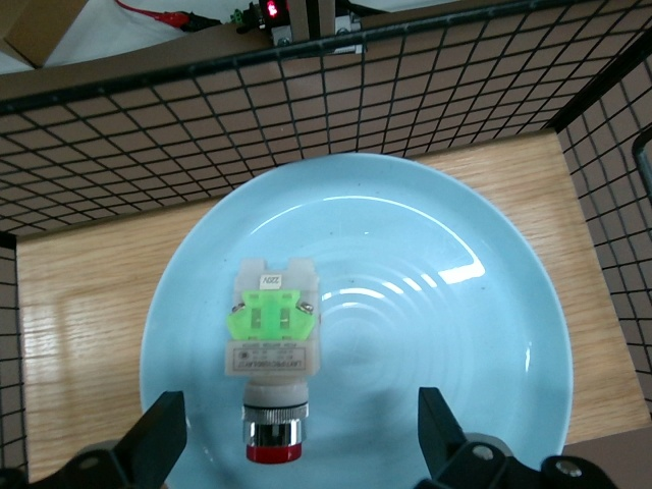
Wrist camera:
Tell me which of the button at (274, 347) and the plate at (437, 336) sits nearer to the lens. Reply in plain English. The button is closest.
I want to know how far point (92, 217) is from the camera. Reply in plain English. The camera is 203 mm from point (92, 217).
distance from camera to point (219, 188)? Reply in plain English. 203 mm.
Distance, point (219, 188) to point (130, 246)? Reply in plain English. Best guess: 54 mm.
